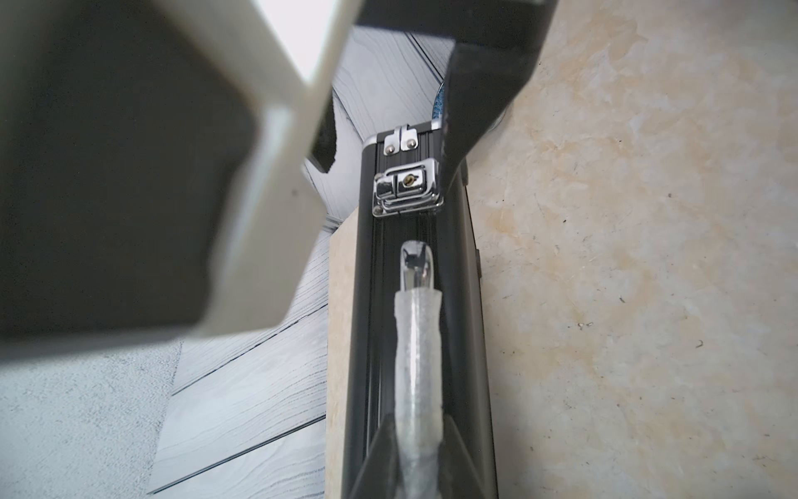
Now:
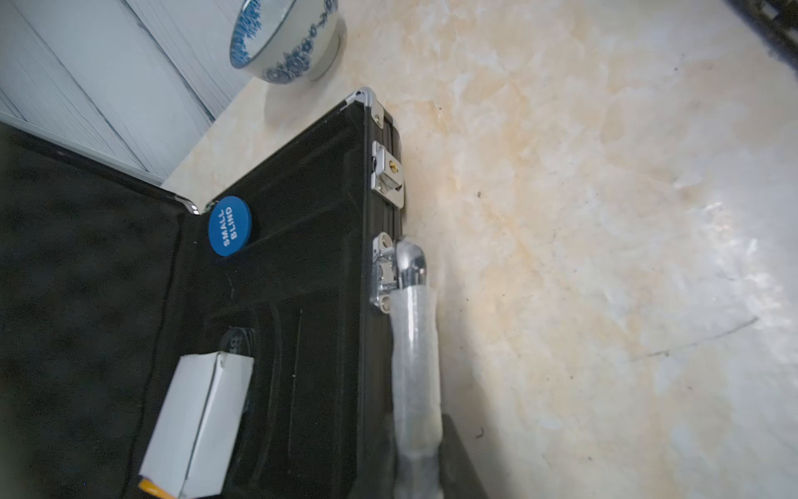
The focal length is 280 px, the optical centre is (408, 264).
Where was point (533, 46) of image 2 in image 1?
[702, 90]
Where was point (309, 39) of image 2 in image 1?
hidden
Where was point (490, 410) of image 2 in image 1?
[707, 328]
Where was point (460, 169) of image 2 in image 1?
[649, 180]
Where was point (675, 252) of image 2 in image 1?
out of view
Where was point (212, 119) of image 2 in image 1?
hidden
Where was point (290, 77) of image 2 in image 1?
hidden
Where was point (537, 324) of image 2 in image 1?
[739, 272]
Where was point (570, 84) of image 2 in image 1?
[743, 113]
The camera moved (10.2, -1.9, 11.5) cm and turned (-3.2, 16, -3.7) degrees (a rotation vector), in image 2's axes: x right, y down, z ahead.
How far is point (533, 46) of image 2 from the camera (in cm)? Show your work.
In image 1: (702, 90)
Lens distortion: small, but non-square pixels can throw off triangulation
Depth by eye ≈ 15.0 cm
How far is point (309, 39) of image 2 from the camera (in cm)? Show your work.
In image 1: hidden, so can't triangulate
Depth by eye ≈ 22.7 cm
